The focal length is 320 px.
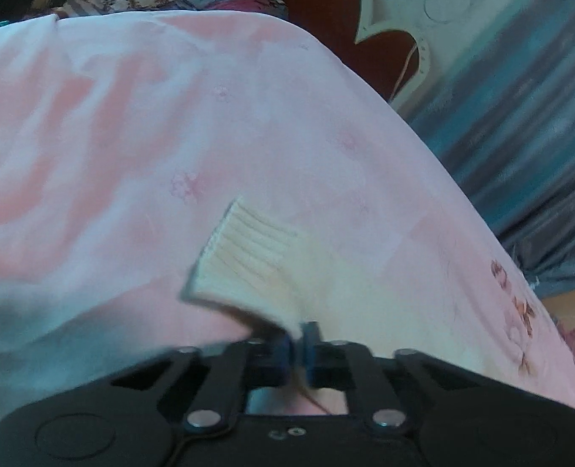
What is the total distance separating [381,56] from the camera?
1.309 meters

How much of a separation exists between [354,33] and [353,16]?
0.101m

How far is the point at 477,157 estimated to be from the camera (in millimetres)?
1227

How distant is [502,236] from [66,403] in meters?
1.635

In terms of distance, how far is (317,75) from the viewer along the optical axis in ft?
0.948

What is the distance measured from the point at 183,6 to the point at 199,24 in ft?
4.173

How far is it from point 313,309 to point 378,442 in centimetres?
10.0

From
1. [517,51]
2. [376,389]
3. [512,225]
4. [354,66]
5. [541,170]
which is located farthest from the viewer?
[354,66]

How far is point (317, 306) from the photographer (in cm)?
15.3

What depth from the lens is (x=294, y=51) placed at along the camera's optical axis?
0.954 ft

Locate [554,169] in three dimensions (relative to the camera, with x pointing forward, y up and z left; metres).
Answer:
(1.000, 0.315, -1.187)

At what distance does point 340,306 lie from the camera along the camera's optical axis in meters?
0.158

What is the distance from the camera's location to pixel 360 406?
63 mm

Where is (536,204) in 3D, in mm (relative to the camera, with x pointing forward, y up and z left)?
(1114, 154, -1148)

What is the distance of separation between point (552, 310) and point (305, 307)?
181.6cm

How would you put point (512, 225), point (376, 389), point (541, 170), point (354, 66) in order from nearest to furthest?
point (376, 389), point (541, 170), point (512, 225), point (354, 66)

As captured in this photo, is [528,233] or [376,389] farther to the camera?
[528,233]

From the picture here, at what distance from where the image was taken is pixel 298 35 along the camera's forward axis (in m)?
0.316

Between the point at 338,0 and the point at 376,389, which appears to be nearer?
the point at 376,389

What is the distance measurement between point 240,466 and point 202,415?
0.058 ft

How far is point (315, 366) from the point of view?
10.1 centimetres

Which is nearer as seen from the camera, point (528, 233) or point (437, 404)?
point (437, 404)

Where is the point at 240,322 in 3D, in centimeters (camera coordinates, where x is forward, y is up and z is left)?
(13.3, -3.9, 2.1)
